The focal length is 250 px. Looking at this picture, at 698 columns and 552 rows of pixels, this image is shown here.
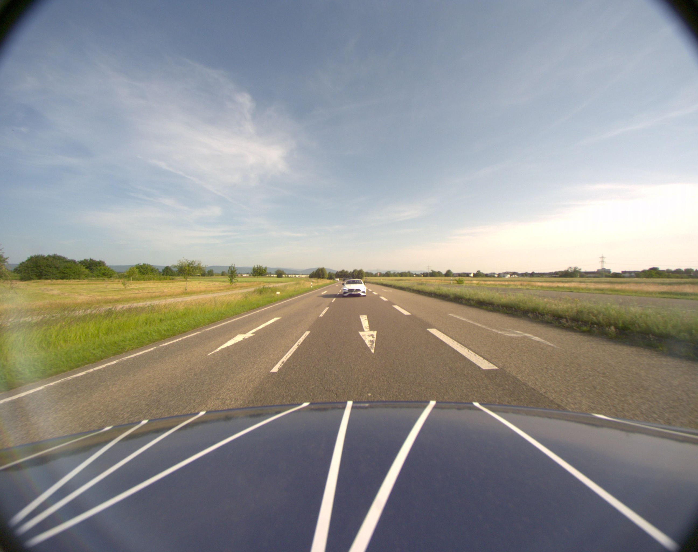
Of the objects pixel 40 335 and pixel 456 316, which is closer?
pixel 40 335

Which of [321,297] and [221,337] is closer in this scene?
[221,337]

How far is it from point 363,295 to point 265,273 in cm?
4592

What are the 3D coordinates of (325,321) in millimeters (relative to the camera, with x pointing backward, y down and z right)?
(-9451, 1638, -936)

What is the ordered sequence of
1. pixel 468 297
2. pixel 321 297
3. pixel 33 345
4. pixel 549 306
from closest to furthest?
pixel 33 345 → pixel 549 306 → pixel 468 297 → pixel 321 297

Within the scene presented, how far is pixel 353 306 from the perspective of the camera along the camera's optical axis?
13974 mm

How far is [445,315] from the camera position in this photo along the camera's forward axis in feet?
33.0

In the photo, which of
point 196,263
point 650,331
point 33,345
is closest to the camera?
point 650,331

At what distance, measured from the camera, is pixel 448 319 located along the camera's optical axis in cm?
897

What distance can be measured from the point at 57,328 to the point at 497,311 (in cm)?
1377

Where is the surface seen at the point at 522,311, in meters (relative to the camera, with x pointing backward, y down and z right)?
(-8.93, 1.19, 6.26)

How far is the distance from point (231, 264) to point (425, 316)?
45190 millimetres

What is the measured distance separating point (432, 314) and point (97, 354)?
34.0 ft

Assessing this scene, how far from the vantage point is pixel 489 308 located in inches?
415

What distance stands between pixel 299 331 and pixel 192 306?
9.27m

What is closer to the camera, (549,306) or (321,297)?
(549,306)

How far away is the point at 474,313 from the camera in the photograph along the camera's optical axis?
33.2 feet

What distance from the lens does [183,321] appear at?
10.4m

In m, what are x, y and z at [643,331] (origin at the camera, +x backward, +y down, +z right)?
(-5.25, 1.12, 6.27)

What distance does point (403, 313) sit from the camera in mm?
10869

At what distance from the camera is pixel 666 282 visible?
52.4 meters

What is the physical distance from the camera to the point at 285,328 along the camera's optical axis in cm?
860

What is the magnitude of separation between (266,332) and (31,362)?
509cm
